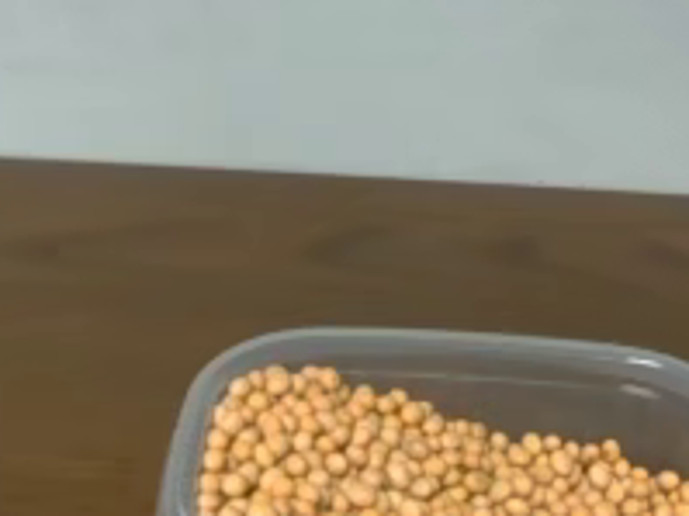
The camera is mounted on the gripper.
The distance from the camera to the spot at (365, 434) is 30.5 cm.
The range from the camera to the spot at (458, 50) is 58.6 cm.
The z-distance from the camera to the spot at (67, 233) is 54.5 cm.
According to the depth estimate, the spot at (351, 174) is 61.9 cm from the camera.
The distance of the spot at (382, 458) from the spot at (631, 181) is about 36.3 cm.
